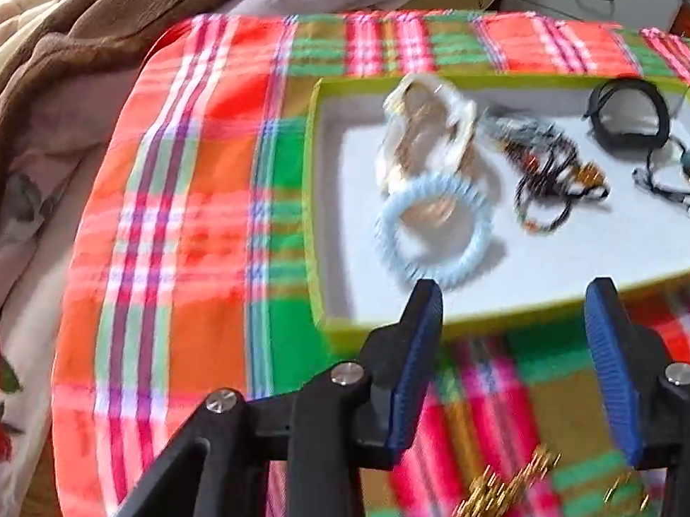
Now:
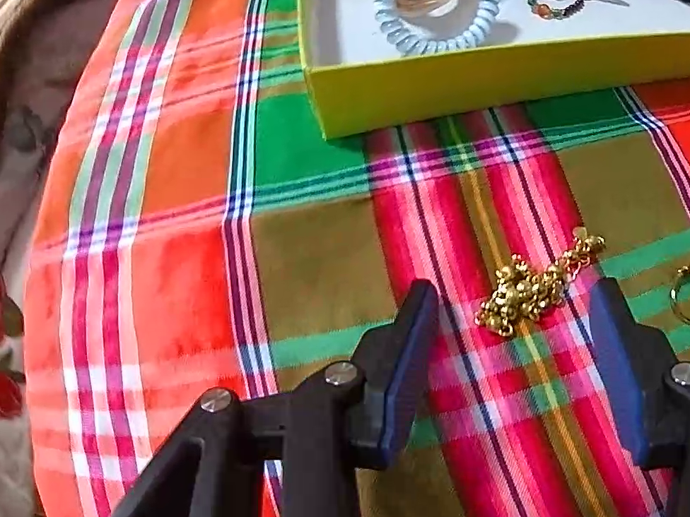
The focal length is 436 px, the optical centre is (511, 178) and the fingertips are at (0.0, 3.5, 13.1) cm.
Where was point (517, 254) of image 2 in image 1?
[490, 465]
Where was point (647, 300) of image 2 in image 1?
[586, 502]
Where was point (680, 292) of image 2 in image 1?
[614, 495]
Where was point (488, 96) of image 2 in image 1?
[473, 334]
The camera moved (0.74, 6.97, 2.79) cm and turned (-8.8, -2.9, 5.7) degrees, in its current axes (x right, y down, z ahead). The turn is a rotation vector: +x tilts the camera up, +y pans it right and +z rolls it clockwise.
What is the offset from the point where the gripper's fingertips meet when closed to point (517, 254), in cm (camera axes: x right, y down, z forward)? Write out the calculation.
Same point in image 1: (490, 465)
Lens distortion: too large to triangulate
Estimated depth ~ 13.7 cm
Right of the camera = (x - centre x) * depth / focal length = (517 - 511) * 13.7 / 436 = 0.2 cm
Down from the camera = (y - centre y) * depth / focal length = (254 - 178) * 13.7 / 436 = 2.4 cm
From the fingertips = (right, down, depth) - fingertips = (0.2, 2.4, 13.7) - (0.0, 3.5, 13.1) = (0.2, -1.1, 0.6) cm
Between the fingers? maybe
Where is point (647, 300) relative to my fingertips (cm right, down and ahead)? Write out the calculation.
Same point in image 1: (586, 502)
Lens distortion: too large to triangulate
Estimated depth ~ 13.4 cm
Right of the camera ~ 4.4 cm
Down from the camera ~ 4.0 cm
From the fingertips = (right, down, depth) - fingertips = (4.4, 4.0, 13.4) - (0.0, 3.5, 13.1) = (4.4, 0.5, 0.3) cm
Between the fingers? maybe
